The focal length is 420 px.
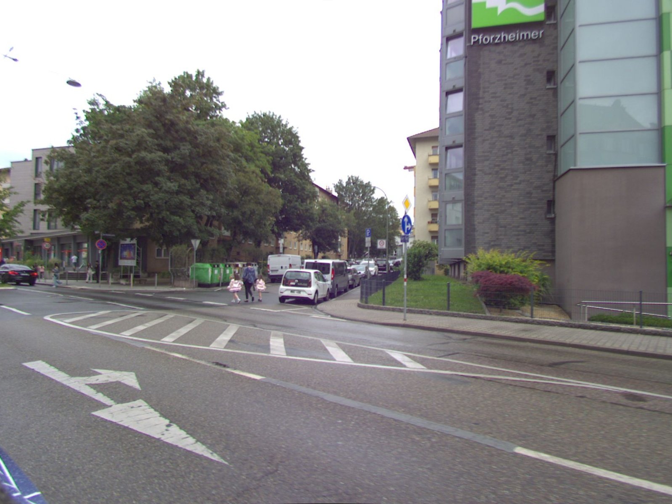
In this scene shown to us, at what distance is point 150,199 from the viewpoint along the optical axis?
995 inches

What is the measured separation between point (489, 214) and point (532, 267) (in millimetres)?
3855

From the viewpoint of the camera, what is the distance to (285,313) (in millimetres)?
14983

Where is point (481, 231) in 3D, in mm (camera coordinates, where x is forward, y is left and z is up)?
(17609, -6060, 848)

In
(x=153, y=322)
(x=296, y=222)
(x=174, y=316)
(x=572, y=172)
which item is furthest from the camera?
(x=296, y=222)

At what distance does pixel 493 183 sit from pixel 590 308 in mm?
6726

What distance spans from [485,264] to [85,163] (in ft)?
95.3

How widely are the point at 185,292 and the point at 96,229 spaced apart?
10.8 metres

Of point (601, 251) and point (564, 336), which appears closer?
point (564, 336)

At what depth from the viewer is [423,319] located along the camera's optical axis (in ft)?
42.3

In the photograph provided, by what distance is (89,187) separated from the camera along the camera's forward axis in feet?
98.1

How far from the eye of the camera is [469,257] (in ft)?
58.0

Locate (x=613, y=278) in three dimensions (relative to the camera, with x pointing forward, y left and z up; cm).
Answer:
(1465, -959, -89)

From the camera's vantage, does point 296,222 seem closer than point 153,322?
No

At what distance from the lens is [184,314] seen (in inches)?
531

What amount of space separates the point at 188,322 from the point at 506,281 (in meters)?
9.14

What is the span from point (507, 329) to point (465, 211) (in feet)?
29.6

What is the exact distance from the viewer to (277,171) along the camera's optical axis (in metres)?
53.5

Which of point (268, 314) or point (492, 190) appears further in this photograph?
point (492, 190)

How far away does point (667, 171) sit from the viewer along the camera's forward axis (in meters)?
14.4

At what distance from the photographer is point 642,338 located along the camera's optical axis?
9530 millimetres

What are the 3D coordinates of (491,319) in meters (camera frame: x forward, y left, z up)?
(12.48, -4.59, -1.95)

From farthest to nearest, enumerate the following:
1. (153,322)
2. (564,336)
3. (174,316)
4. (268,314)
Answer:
(268,314) → (174,316) → (153,322) → (564,336)
